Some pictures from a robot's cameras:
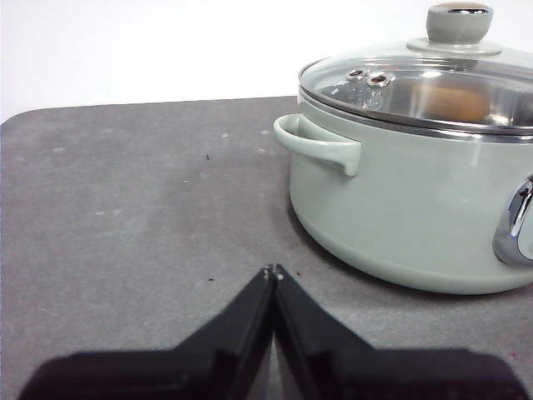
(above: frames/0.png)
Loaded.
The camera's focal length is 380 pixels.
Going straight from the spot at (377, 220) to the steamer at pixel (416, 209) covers 3 centimetres.
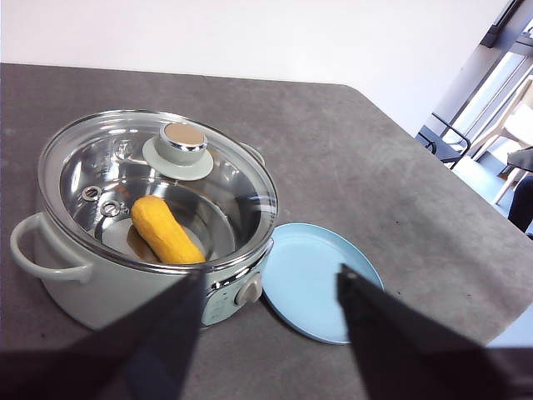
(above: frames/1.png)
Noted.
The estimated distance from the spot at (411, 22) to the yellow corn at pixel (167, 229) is 109 centimetres.
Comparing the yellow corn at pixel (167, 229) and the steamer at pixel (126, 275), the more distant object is the yellow corn.
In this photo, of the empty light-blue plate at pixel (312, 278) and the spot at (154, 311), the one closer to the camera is the spot at (154, 311).
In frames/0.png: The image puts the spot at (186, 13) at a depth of 68 centimetres.
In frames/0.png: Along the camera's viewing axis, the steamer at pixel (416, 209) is 24 centimetres out.
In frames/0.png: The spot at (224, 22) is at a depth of 70 centimetres.
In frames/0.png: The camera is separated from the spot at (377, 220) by 26 centimetres.
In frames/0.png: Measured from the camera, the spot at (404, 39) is 78 centimetres away.
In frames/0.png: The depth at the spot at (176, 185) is 45 centimetres.
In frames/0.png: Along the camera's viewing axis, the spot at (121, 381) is 5 centimetres out.
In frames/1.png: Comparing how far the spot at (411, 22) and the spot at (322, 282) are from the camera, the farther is the spot at (411, 22).
